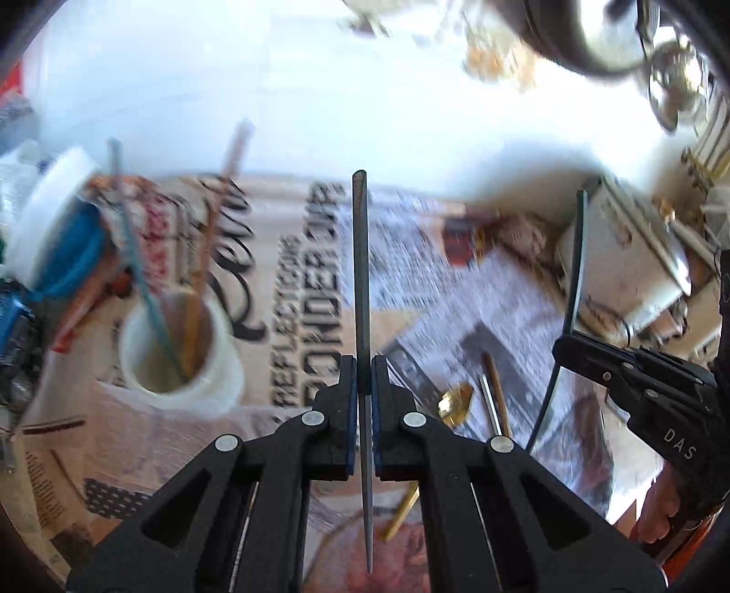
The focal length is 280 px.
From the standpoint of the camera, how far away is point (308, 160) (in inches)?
12.78

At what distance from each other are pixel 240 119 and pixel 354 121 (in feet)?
0.446

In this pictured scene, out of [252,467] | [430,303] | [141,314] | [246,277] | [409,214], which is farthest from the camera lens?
[409,214]

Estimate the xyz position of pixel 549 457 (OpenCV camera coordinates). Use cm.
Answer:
(22.5, 20.1, 24.5)

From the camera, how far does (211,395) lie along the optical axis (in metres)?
0.151

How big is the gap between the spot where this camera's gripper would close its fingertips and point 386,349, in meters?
0.162

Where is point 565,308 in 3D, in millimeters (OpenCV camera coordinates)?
(342, 25, 393)

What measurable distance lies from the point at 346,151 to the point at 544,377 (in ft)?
1.289

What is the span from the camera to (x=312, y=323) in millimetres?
288

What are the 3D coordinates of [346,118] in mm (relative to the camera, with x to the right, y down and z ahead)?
(-23, -206, 283)

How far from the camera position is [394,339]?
298 millimetres

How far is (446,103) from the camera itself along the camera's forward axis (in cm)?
27.1

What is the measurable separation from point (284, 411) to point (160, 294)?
147 mm

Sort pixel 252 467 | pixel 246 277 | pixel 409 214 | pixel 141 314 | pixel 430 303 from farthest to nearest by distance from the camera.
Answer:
1. pixel 409 214
2. pixel 430 303
3. pixel 246 277
4. pixel 141 314
5. pixel 252 467

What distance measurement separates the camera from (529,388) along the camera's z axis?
0.295 m

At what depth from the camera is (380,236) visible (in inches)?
15.04

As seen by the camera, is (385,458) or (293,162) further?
(293,162)

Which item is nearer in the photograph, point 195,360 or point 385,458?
point 385,458

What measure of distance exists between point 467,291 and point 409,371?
5.82 inches

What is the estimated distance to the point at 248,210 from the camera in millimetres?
351

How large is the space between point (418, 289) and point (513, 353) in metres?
0.150

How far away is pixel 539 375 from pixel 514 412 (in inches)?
2.87

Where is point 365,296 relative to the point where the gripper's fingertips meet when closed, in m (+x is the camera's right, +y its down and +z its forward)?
(0.000, -0.034, 0.001)

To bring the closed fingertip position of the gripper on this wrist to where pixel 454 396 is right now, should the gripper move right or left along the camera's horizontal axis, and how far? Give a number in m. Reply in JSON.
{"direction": "right", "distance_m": 0.092}

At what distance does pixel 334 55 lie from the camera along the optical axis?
0.701 ft

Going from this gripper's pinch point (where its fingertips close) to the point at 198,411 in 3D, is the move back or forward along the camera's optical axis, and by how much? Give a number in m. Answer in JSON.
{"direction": "forward", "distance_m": 0.058}

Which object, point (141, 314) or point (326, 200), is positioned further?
point (326, 200)
